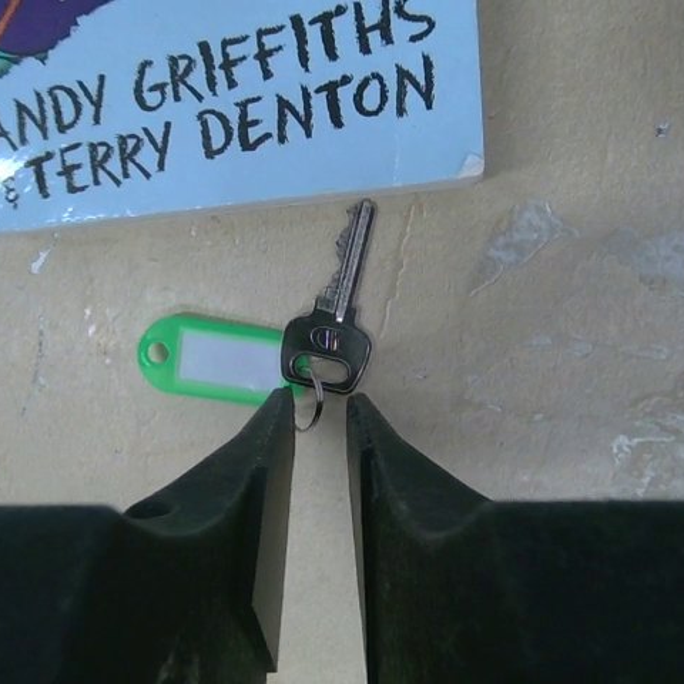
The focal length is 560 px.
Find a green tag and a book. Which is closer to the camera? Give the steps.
Green tag: pixel (190, 355), depth ≈ 15.9 cm
Book: pixel (94, 110), depth ≈ 13.3 cm
Compare the depths: 13.3 < 15.9
Answer: book
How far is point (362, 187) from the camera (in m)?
0.125
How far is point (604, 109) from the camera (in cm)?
13.5
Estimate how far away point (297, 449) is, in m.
0.165
